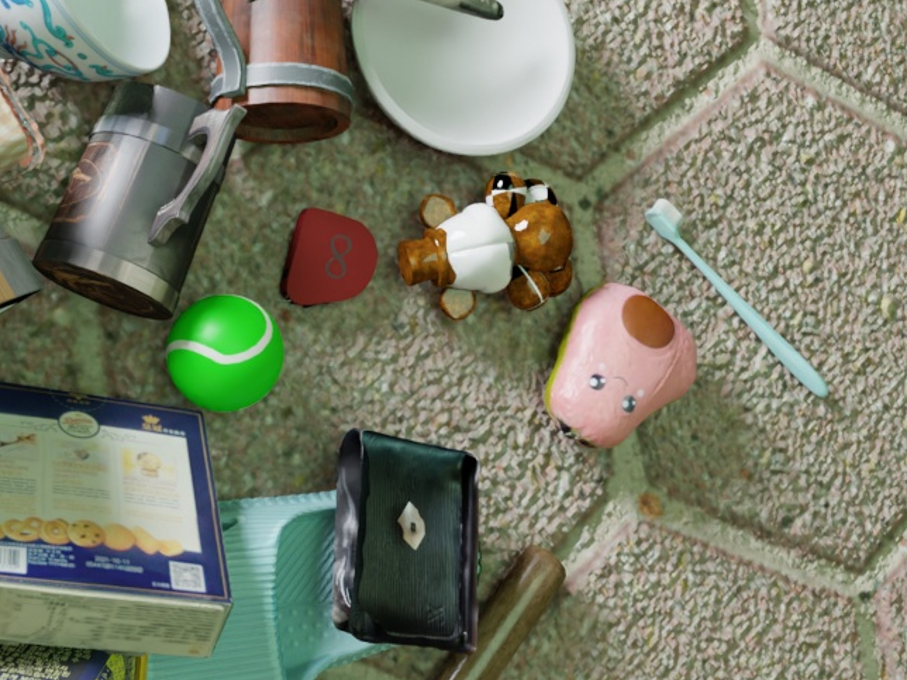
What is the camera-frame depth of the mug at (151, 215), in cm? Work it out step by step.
Edges: (174, 90), (96, 302)
Real span parallel to the image plane: about 12.1 cm
Apparent span = sqrt((174 - 96)^2 + (302 - 90)^2) = 226 px
Focal length: about 1290 px
Distance = focal length * real span / apparent span = 1290 * 12.1 / 226 = 69.1 cm
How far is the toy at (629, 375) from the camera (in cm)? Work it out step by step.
Edges: (559, 423), (669, 312)
Real span parallel to the image plane: about 9.8 cm
Apparent span = sqrt((669 - 559)^2 + (423 - 312)^2) = 156 px
Distance = focal length * real span / apparent span = 1290 * 9.8 / 156 = 81.0 cm
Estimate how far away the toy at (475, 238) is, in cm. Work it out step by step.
Edges: (398, 245), (573, 245)
Real span parallel to the image plane: about 10.7 cm
Apparent span = 573 - 398 = 175 px
Distance = focal length * real span / apparent span = 1290 * 10.7 / 175 = 78.9 cm
